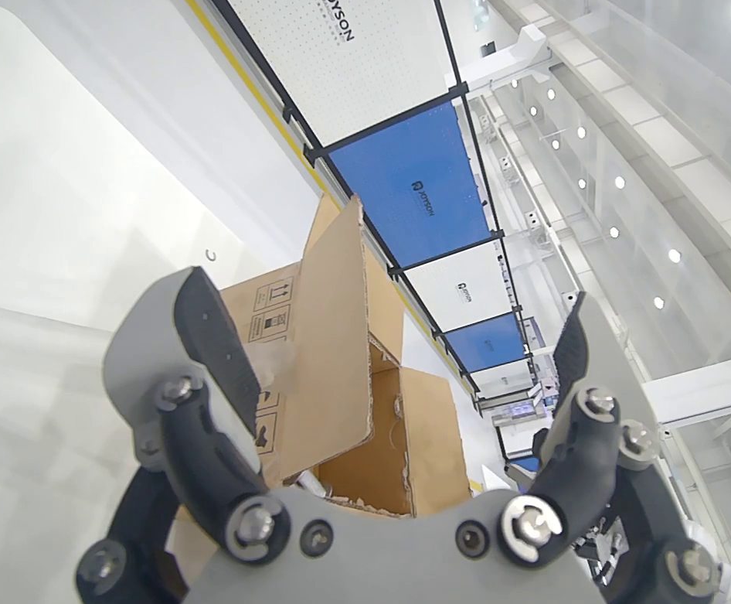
camera depth of pixel (555, 87) = 6.6 meters.
pixel (106, 301)-pixel (519, 130) closer to camera = Pixel (106, 301).
estimated depth of pixel (196, 43) = 1.8 meters.
depth reading for pixel (287, 215) = 2.2 meters.
pixel (422, 75) camera range = 2.3 meters.
